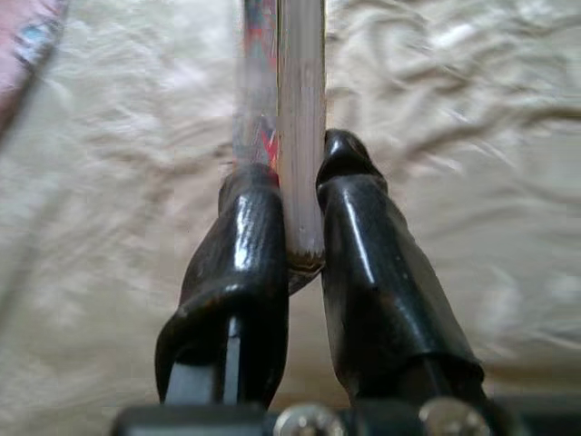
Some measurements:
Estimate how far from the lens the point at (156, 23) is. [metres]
0.62

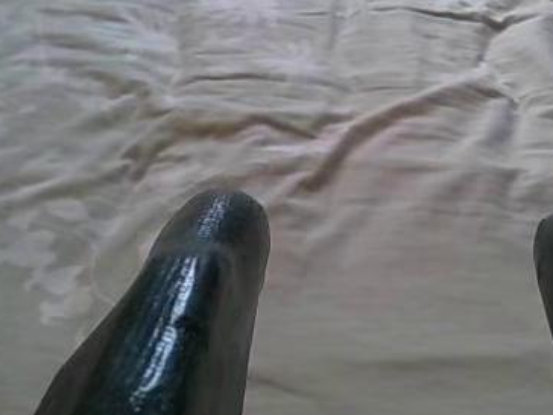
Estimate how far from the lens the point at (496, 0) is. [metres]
0.61

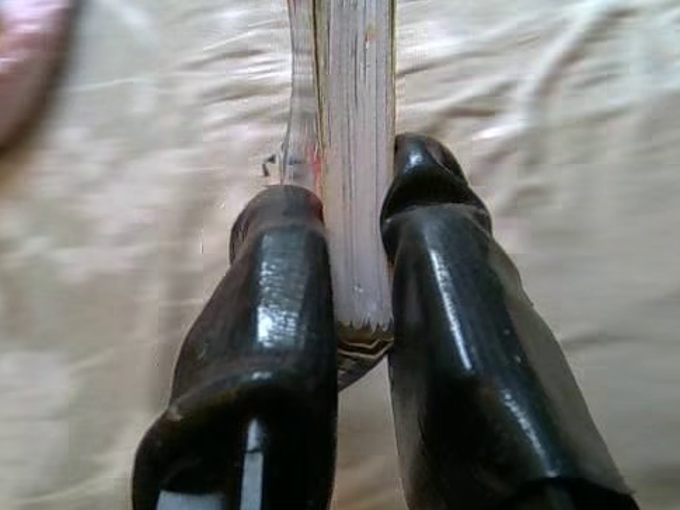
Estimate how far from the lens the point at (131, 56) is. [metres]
0.51

